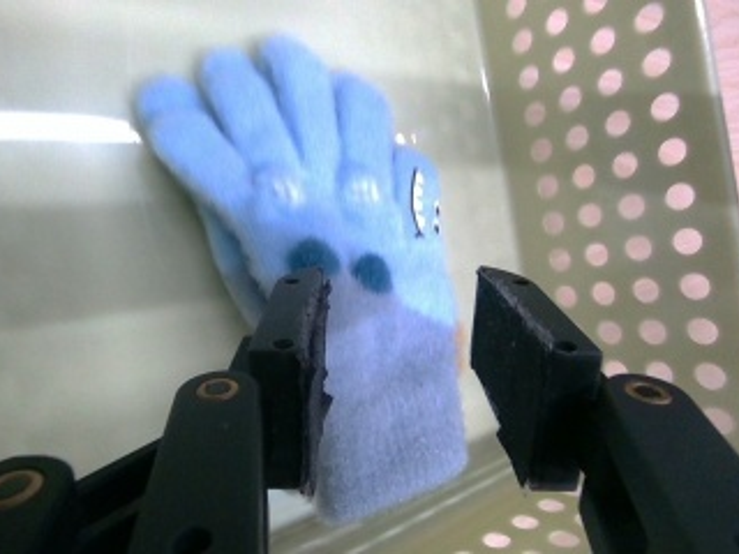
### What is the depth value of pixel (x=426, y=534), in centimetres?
Roughly 18 centimetres from the viewpoint.

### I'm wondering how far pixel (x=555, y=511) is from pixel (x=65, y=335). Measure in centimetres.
~17 centimetres

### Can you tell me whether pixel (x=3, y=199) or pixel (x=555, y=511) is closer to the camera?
Should be pixel (x=3, y=199).

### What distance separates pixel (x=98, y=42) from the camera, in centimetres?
13 centimetres, roughly.

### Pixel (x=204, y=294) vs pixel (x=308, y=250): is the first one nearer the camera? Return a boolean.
false

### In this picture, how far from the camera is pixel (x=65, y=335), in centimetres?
13 centimetres, roughly.

